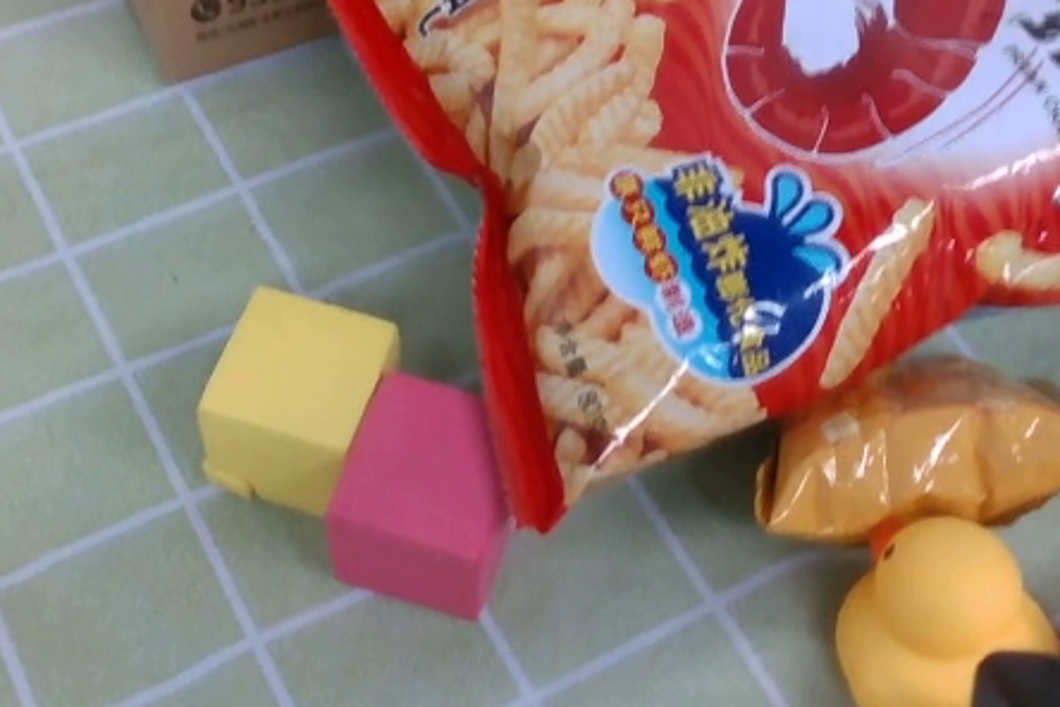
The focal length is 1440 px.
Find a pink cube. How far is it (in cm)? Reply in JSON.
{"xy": [418, 498], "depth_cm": 31.1}
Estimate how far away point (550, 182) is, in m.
0.320
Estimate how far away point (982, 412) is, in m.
0.323
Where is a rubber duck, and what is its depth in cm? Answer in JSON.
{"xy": [944, 624], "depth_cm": 31.0}
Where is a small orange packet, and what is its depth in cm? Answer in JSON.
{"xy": [944, 471], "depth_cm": 32.3}
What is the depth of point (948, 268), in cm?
32.5
